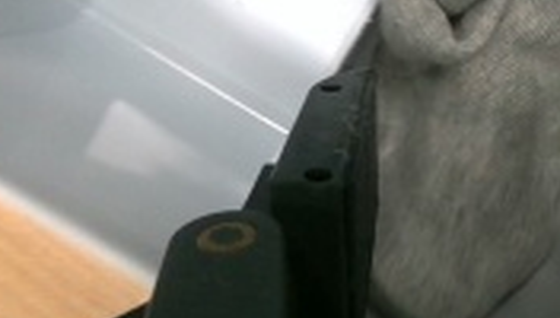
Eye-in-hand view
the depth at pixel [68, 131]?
I'd say 12.8 cm.
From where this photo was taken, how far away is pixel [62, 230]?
10.3 cm, roughly.
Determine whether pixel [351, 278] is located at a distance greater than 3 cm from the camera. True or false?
True
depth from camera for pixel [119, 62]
Roughly 16.7 cm from the viewpoint.
